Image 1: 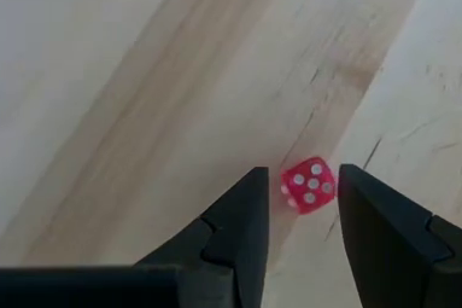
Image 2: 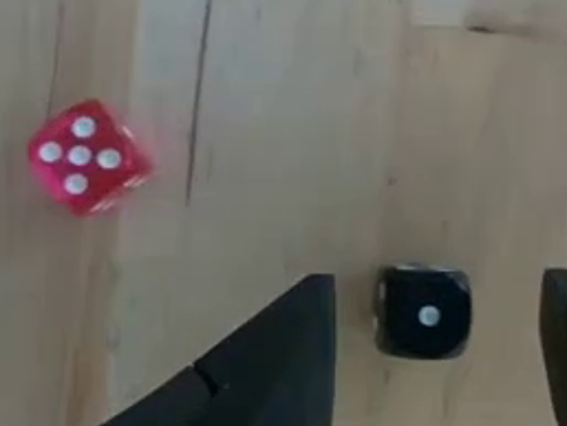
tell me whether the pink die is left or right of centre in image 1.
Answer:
right
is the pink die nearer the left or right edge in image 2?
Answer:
left
